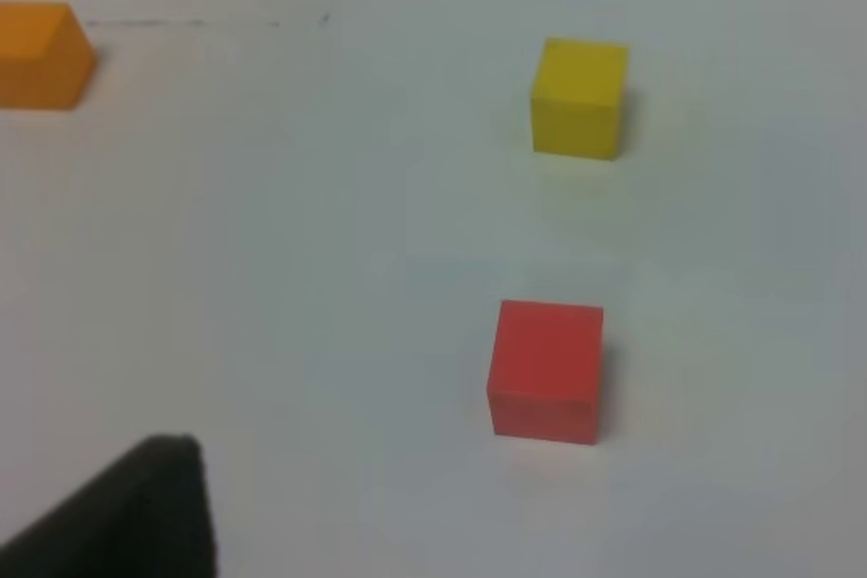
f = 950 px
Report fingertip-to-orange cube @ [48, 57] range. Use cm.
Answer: 44.8
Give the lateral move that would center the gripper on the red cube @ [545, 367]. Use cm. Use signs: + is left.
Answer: -1.1
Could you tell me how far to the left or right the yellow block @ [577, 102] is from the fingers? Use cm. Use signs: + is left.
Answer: -3.0
